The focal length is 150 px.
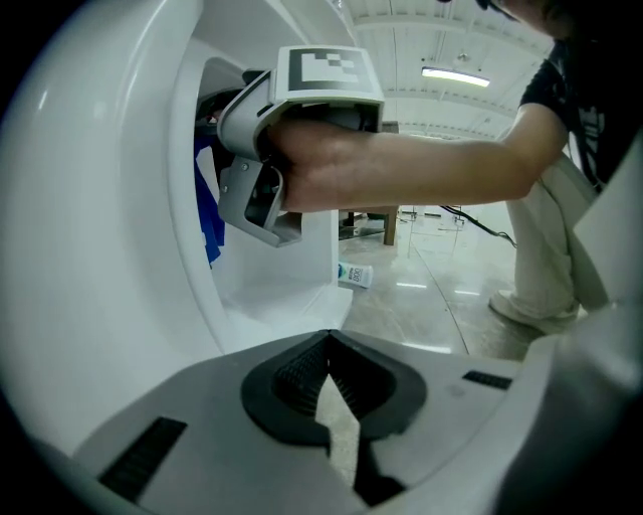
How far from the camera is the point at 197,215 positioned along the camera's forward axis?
3.06 inches

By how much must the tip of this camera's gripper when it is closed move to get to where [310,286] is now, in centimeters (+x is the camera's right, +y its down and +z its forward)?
(-3.3, 0.9, 20.4)

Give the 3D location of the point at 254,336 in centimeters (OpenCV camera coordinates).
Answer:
(-9.3, 11.0, 18.4)

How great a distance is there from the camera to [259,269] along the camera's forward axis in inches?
13.00

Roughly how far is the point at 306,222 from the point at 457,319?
0.429 metres

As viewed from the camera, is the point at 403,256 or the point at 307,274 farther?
the point at 403,256

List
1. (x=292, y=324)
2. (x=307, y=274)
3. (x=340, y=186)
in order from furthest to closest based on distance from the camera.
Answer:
(x=307, y=274) → (x=292, y=324) → (x=340, y=186)

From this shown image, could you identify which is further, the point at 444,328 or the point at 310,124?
the point at 444,328

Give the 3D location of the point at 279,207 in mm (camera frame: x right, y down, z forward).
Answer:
(-36, -41, 121)

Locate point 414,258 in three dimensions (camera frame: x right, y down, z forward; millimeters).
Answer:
(455, 9, 689)

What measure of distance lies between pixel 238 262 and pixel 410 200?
30.8cm

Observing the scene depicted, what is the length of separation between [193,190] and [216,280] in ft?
0.749

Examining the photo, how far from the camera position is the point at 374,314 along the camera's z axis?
0.342m

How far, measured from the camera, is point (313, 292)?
296 mm

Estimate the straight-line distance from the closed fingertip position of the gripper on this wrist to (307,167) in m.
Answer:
0.126

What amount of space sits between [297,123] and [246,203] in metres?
0.079

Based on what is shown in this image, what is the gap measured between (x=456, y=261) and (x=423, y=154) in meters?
0.805

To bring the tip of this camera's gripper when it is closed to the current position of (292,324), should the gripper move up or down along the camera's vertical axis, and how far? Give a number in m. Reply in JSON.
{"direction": "down", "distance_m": 0.052}

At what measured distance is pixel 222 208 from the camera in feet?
0.374

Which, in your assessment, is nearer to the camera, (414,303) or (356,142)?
(356,142)

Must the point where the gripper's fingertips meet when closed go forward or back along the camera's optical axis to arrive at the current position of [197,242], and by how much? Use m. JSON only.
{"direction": "back", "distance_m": 0.032}

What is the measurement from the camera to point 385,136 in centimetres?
10.0

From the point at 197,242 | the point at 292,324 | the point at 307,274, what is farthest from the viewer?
the point at 307,274

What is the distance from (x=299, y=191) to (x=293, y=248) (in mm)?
213

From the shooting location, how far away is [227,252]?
26.5 centimetres

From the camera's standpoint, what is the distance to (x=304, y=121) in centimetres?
10.1

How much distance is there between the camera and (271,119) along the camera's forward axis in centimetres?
8.4
